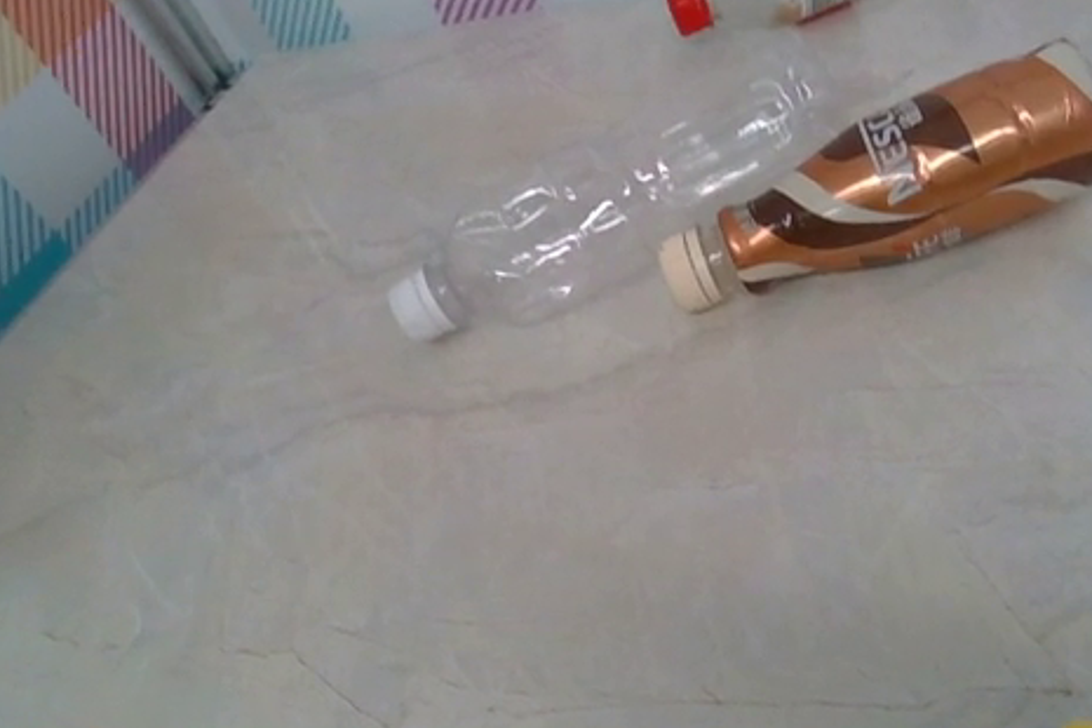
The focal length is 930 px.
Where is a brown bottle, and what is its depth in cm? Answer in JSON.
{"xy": [996, 144], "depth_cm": 31.6}
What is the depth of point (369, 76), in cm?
66.1
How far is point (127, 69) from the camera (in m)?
0.762
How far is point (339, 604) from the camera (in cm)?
35.7
